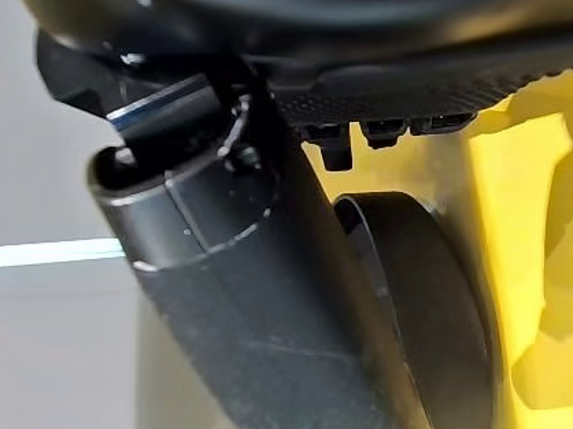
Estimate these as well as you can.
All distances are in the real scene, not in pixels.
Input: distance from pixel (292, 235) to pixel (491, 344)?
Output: Approx. 5.8 inches
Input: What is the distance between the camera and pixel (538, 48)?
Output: Approx. 2.1 inches
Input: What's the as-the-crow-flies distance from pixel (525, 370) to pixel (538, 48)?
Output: Approx. 5.4 inches
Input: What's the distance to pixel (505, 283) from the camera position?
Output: Approx. 6.1 inches
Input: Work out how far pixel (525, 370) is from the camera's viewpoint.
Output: Approx. 5.7 inches
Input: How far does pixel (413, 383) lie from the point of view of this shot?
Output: Approx. 2.8 inches
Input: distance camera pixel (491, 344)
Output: Approx. 6.4 inches
